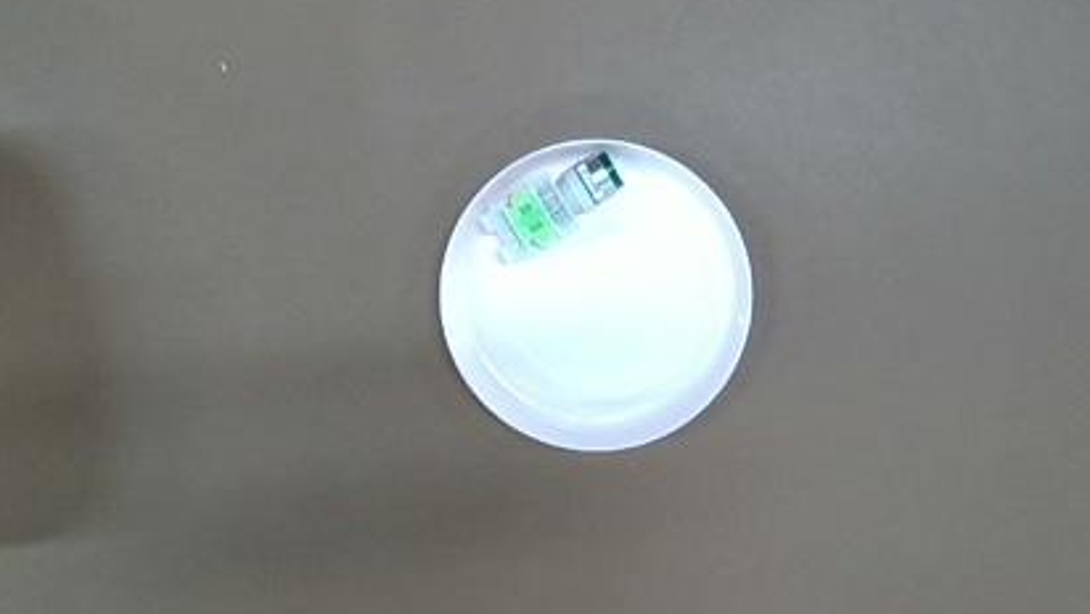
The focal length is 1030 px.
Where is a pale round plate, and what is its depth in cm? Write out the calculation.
Pixel: (596, 345)
Edge pixels: (440, 295), (750, 295)
Size in the image = 750 - 440 = 310 px
Physical size ≈ 18.3 cm
Depth = focal length · physical size / size in the image = 1030 · 18.3 / 310 = 60.8 cm
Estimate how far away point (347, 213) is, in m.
0.62
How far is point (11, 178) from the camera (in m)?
0.62
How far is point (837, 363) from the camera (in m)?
0.62
